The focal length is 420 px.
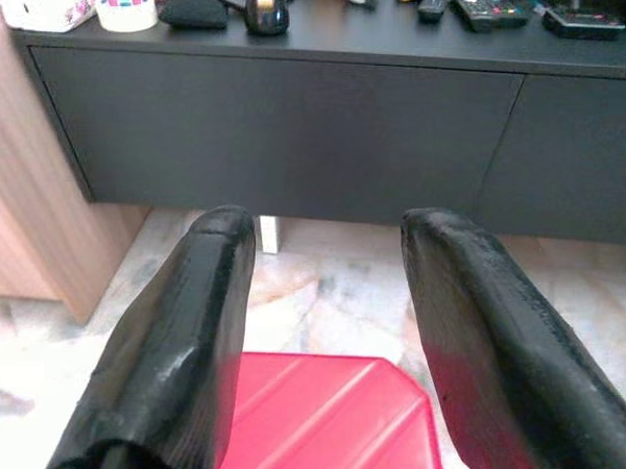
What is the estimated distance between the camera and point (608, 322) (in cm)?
95.4

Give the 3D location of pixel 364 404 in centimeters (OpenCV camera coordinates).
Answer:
(4.3, 14.5, 36.0)

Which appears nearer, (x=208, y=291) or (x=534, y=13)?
(x=208, y=291)

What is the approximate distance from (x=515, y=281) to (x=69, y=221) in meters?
0.910

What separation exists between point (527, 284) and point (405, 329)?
90.1cm

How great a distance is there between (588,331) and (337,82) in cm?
78.1

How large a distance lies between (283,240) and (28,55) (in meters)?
0.658

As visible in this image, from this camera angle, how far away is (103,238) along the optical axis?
941mm

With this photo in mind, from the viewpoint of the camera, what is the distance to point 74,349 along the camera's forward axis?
0.867m

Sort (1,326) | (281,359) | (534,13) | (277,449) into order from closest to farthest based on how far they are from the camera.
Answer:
(277,449), (281,359), (534,13), (1,326)

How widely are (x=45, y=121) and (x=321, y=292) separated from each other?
65.0 centimetres

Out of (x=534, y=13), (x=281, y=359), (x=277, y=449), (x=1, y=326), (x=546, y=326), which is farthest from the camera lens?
(x=1, y=326)

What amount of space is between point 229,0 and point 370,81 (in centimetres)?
29.9

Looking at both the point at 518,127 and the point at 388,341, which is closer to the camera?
the point at 518,127

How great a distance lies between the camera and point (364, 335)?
2.995 feet

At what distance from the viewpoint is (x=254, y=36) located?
640 mm

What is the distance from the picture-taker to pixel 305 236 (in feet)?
3.668

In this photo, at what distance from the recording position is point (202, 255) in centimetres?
6.9

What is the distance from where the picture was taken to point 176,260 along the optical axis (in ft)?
0.225

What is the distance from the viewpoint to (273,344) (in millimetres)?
891

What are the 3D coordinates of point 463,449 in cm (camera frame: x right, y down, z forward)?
(2.6, 3.7, 7.3)

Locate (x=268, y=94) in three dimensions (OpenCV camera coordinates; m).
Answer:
(-0.072, -0.224, 0.667)
